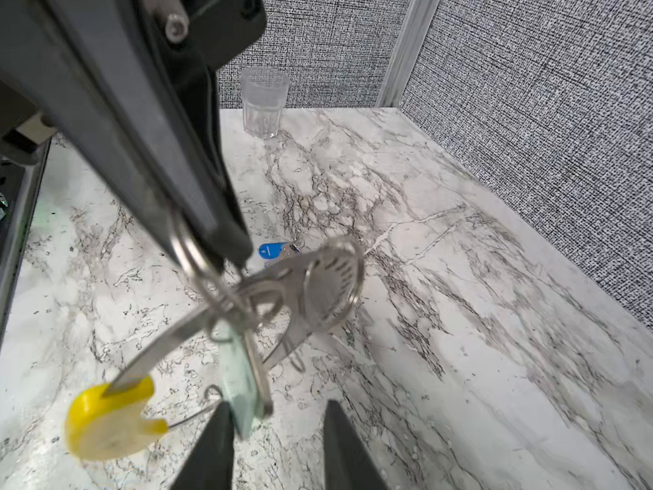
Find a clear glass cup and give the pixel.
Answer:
[264,103]

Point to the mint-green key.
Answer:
(240, 382)

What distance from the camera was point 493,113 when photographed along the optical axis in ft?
2.11

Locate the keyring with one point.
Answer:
(302,284)

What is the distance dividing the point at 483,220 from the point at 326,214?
0.26 m

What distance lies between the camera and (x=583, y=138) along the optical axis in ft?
1.78

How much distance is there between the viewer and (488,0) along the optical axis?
62.1 cm

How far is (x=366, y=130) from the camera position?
68.1cm

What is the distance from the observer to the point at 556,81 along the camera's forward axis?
0.56 metres

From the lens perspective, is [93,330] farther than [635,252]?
No

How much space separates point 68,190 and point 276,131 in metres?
0.34

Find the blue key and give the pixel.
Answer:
(276, 251)

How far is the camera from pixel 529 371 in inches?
14.79

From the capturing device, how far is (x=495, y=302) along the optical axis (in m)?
0.43

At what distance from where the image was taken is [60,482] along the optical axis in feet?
0.66

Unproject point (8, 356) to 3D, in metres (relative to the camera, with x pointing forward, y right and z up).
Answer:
(0.235, -0.268, -0.089)

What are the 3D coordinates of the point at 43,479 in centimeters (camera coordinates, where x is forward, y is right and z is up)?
(19.8, -19.6, -15.3)

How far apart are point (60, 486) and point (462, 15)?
0.87 metres

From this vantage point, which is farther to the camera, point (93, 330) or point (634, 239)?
point (634, 239)

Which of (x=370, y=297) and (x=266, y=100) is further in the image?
(x=266, y=100)

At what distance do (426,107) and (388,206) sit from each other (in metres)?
0.37
